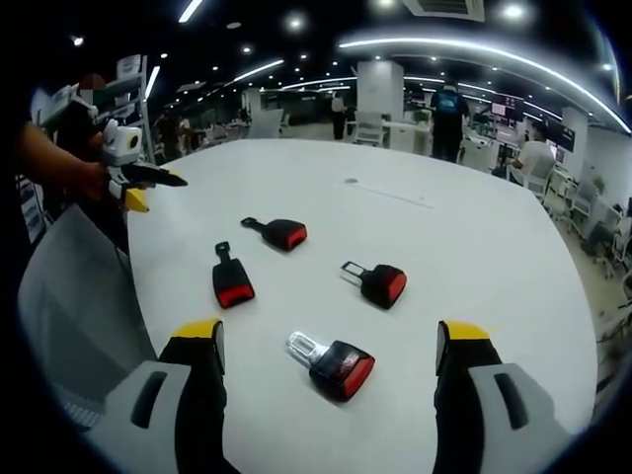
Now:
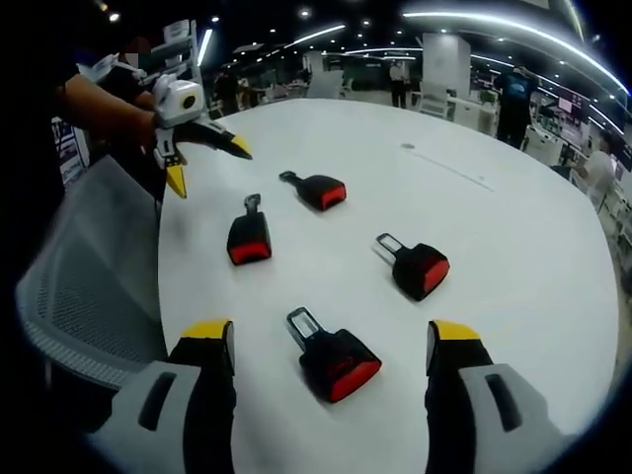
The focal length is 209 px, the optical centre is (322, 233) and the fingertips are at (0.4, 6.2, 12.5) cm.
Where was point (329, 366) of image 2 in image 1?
[334, 371]
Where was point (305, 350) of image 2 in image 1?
[310, 365]
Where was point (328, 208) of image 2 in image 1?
[293, 248]
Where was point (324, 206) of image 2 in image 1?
[290, 247]
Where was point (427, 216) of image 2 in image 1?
[377, 242]
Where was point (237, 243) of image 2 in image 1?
[223, 288]
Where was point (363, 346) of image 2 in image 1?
[357, 349]
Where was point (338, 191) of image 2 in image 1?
[300, 231]
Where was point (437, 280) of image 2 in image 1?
[399, 290]
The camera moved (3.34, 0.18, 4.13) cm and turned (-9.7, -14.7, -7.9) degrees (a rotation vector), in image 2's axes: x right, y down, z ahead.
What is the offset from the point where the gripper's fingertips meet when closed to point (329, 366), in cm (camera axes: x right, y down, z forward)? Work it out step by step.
Match in image 1: (334, 371)
Lens distortion: large, but it has little effect on this depth
With the camera's turn undone = (334, 371) rotated by (9.7, 14.7, 7.9) degrees = (370, 333)
Parallax in x = 370 - 329 = 41 px
Pixels from centre = 370 - 322 = 48 px
Depth = (focal length * move right - pixels from centre * move ahead) / parallax = (209 * 3.34 - 48 * 4.13) / 41 = (698.06 - 198.24) / 41 = 499.82 / 41 = 12.2 cm
Right of the camera: about 0.4 cm
Down from the camera: about 9.1 cm
Offset = (right, down, depth) - fingertips = (0.4, 9.1, 12.2) - (0.4, 6.2, 12.5) = (0.0, 2.9, -0.3) cm
Would the fingertips close on that exact spot? no
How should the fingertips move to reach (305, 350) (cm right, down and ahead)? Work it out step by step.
Match in image 1: (310, 365)
Lens distortion: too large to triangulate
Depth by eye: about 14.6 cm
Right of the camera: about -1.4 cm
Down from the camera: about 9.2 cm
Offset = (right, down, depth) - fingertips = (-1.4, 9.2, 14.6) - (0.4, 6.2, 12.5) = (-1.8, 3.0, 2.1) cm
Would the fingertips close on that exact spot? no
